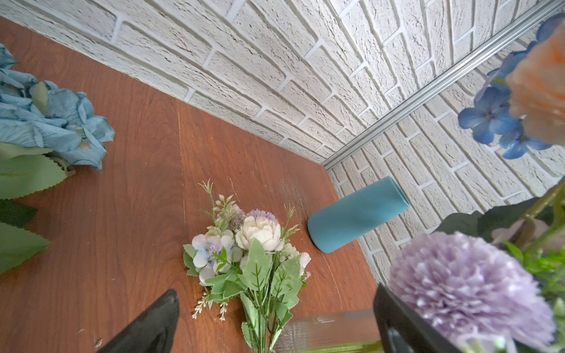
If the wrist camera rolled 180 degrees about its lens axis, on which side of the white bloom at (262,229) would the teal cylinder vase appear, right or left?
left
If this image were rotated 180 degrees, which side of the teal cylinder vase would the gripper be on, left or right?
right
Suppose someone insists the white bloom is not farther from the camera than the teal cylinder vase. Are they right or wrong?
right
